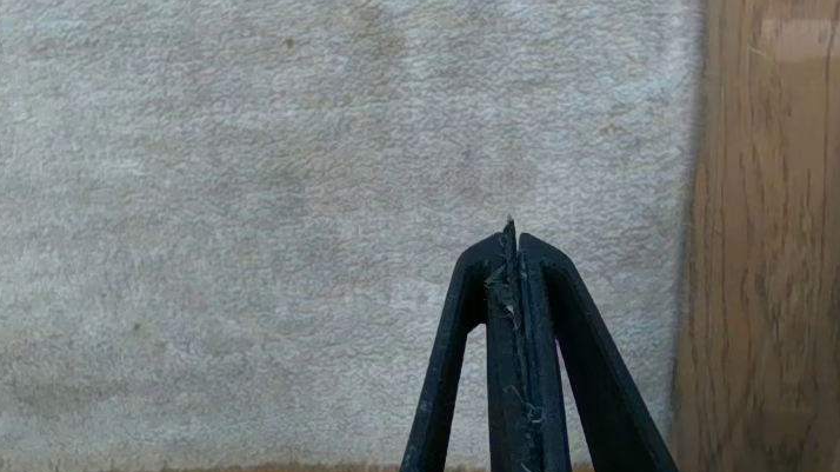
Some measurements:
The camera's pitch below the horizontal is 71°.
